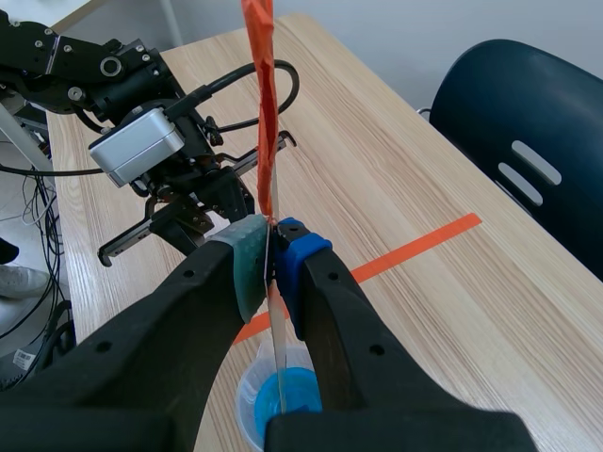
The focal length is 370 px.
**Point (40, 249) further away than point (89, 236)? Yes or no?**
yes

**What's the length of the vector from point (550, 208) to point (33, 271)?**
1424 mm

**Figure out whether point (43, 66) or point (396, 21) is nearer the camera.**
point (43, 66)

**Out of point (33, 271) and point (550, 208), which one is the farther away?**
point (33, 271)

